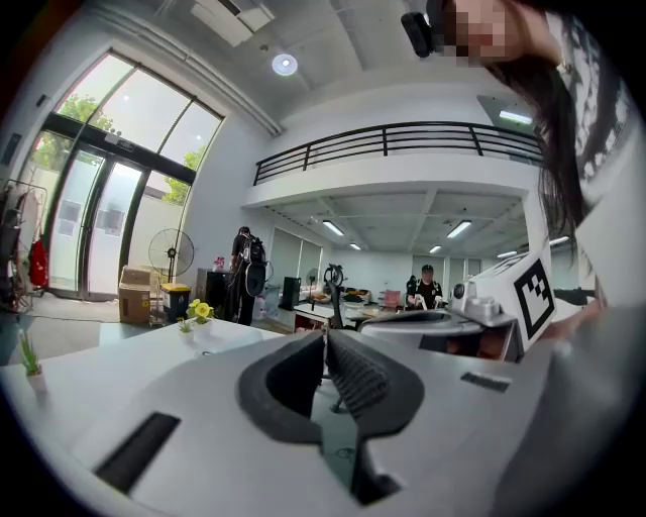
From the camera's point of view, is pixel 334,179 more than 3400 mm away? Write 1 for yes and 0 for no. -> 0
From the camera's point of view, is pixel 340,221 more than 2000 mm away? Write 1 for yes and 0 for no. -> 1
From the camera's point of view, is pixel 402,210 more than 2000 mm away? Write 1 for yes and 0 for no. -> 1
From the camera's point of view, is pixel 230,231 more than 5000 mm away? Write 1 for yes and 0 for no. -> 0
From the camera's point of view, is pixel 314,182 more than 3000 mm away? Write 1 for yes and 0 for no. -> 0
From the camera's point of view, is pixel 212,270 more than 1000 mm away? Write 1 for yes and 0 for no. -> 1
